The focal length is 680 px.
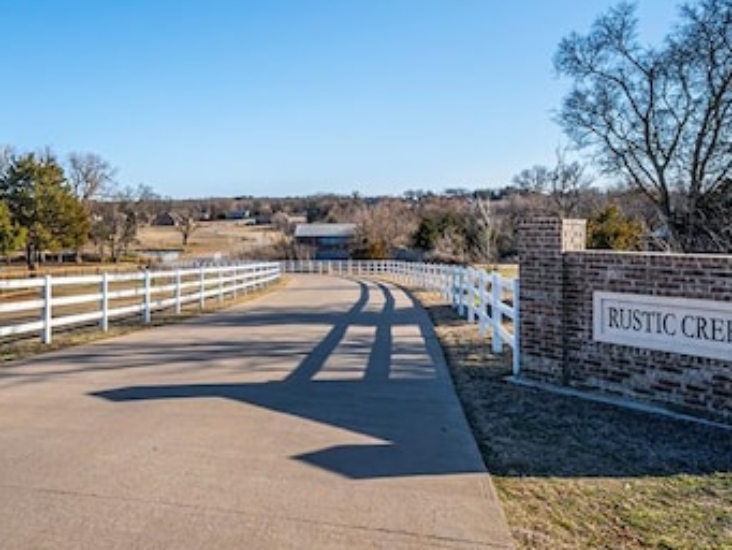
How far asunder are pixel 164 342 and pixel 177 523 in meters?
7.37

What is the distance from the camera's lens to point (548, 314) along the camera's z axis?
8426 mm

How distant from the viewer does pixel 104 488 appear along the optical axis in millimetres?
4425

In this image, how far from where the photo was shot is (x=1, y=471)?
4627 mm

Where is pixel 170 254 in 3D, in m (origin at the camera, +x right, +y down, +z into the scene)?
(-18.93, -1.94, 63.41)

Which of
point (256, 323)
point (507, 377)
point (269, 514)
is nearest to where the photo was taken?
point (269, 514)

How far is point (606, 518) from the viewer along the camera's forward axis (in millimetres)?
4521

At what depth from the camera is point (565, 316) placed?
27.1 ft

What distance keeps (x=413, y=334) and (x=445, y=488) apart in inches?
326

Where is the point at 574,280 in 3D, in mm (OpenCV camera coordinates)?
(2310, 29, 8182)

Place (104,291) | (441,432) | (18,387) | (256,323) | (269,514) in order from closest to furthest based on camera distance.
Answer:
(269,514) < (441,432) < (18,387) < (104,291) < (256,323)

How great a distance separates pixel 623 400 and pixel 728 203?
52.0 ft

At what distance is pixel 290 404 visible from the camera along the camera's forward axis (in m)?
6.92

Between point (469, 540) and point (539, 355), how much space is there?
477cm

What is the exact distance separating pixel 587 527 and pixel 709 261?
371cm

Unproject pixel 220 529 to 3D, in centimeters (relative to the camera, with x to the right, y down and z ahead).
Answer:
(-85, 143, 392)

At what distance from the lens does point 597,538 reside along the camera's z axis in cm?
423

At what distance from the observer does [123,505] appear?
417cm

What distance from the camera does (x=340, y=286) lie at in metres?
29.7

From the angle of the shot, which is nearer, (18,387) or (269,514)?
(269,514)

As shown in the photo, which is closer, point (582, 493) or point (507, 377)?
point (582, 493)

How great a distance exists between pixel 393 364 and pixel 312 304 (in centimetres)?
1032

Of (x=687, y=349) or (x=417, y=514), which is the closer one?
(x=417, y=514)
